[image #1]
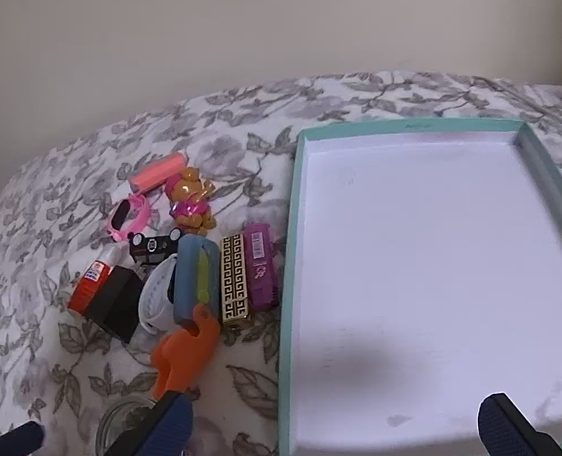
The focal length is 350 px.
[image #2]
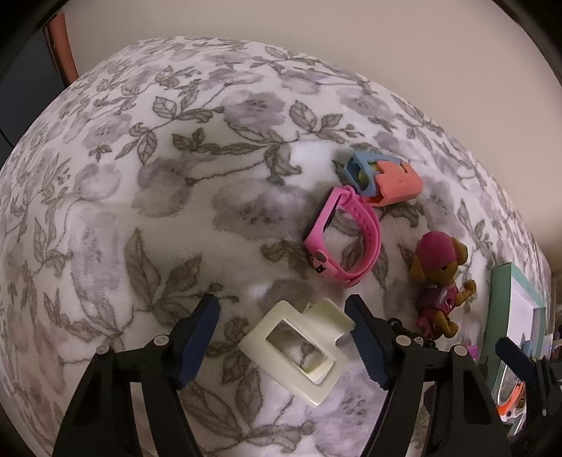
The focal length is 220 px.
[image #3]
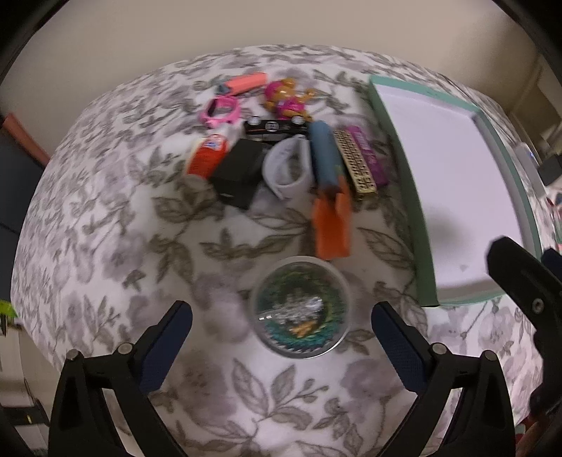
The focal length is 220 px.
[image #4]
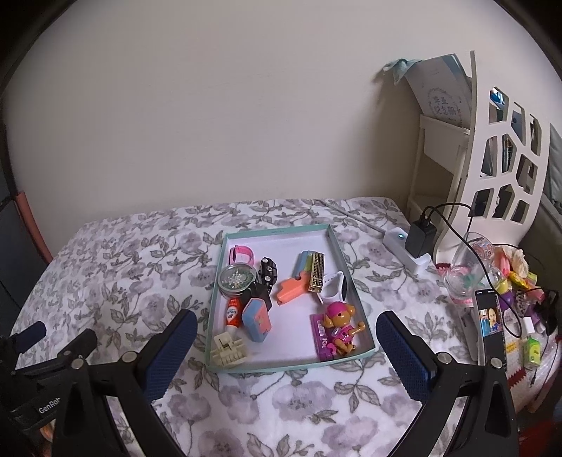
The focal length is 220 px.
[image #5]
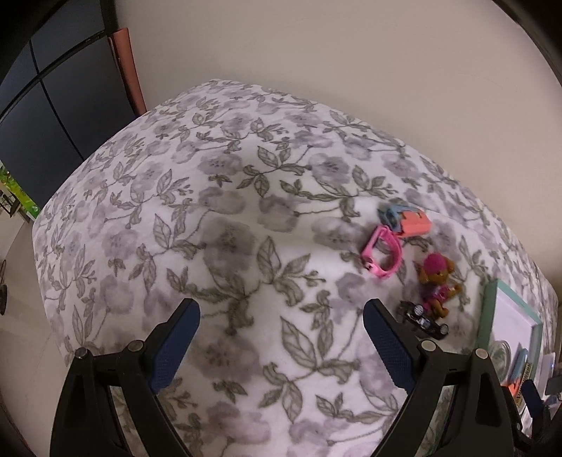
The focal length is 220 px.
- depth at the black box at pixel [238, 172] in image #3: 16.4 cm
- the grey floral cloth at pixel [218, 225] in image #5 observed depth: 25.2 cm
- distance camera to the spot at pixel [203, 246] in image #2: 12.9 cm
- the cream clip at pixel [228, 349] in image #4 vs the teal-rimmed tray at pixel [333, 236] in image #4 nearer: the cream clip
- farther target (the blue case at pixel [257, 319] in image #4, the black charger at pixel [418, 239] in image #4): the black charger
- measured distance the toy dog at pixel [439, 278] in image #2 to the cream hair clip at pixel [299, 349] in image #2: 10.7 cm
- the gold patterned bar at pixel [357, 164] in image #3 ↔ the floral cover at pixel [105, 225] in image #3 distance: 30.0 cm
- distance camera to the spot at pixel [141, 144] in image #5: 35.4 cm
